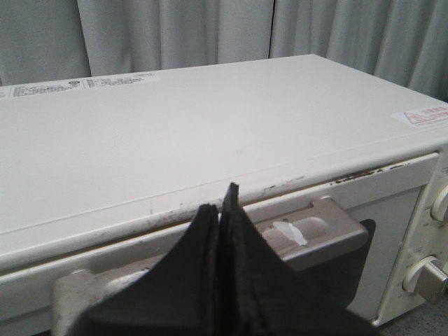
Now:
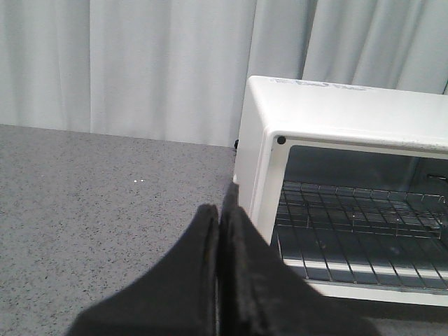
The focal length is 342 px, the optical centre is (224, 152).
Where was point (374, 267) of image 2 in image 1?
out of view
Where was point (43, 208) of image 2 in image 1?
out of view
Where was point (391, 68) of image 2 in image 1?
[204, 33]
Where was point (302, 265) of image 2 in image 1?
out of view
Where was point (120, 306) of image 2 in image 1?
on the gripper
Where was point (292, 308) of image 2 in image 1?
on the gripper
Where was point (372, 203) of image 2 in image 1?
hidden
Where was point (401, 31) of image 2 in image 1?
out of view
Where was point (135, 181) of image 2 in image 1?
out of view
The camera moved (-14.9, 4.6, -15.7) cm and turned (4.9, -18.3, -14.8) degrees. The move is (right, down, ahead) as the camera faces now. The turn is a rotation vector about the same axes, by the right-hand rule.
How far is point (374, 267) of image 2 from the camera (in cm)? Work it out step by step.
In image 1: out of view, so can't triangulate
Depth by eye ≈ 39.5 cm
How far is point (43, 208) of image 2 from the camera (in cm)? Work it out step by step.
In image 1: out of view, so can't triangulate
Depth by eye ≈ 48.9 cm
